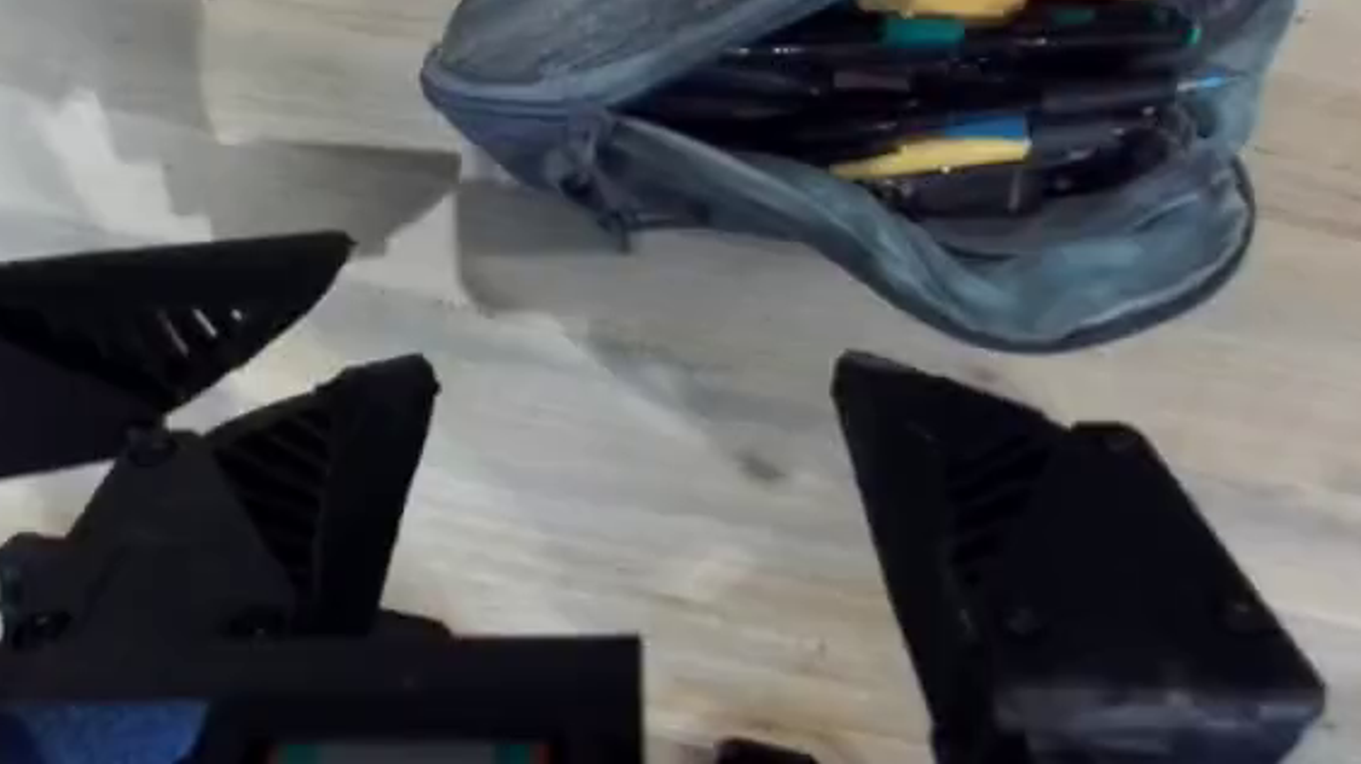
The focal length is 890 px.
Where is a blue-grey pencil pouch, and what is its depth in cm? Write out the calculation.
Location: (859, 124)
Edges: (448, 123), (1255, 123)
Apparent size = 1255 − 448 = 807 px
True size ≈ 22.5 cm
Distance = focal length × true size ÷ apparent size = 890 × 22.5 ÷ 807 = 24.8 cm
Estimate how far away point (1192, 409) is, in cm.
32.0
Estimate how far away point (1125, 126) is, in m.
0.250
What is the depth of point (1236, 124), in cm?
24.6
